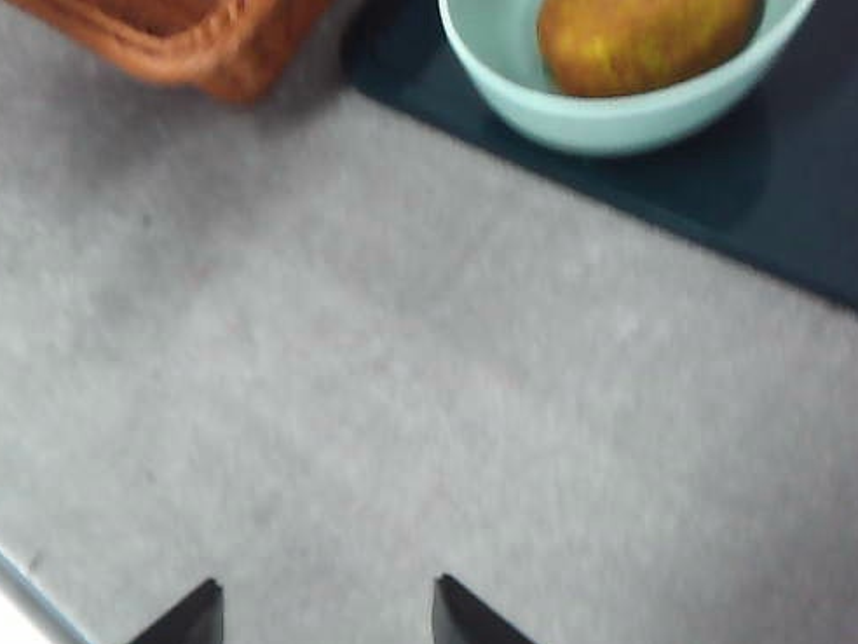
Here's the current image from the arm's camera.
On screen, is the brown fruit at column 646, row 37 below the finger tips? No
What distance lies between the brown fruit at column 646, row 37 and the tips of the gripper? Approximately 23.5 cm
